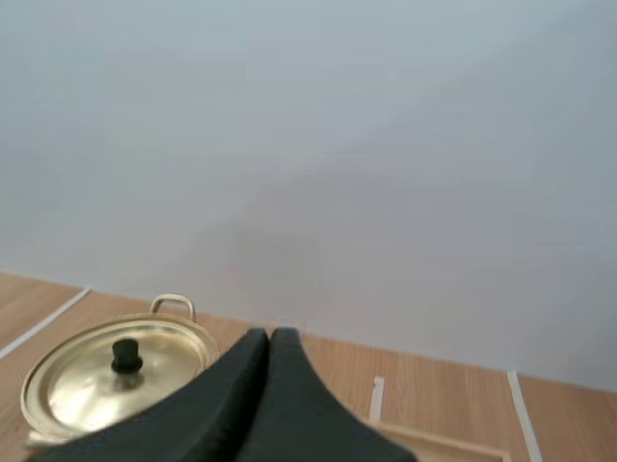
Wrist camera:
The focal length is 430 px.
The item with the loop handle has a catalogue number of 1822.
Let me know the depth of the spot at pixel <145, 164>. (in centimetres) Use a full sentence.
Relative to the camera, the spot at pixel <145, 164> sits at a depth of 54.2cm.
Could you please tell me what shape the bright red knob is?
The knob is black, not red; it's roundish.
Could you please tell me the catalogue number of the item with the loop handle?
1822
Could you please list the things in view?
Golden lid with black knob, metal loop handle, wood-grain surface, white strips, pale wall, dark gripper
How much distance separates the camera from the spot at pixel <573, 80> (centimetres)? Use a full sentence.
The photo places the spot at pixel <573, 80> at a depth of 39.2cm.
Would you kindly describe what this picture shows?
A dark gripper reaches over a wood-grain surface with white strips, where a golden metal pot lid with a black knob sits at the left in front of a plain pale wall.
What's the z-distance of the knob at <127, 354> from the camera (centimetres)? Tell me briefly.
The depth at the knob at <127, 354> is 38.9cm.
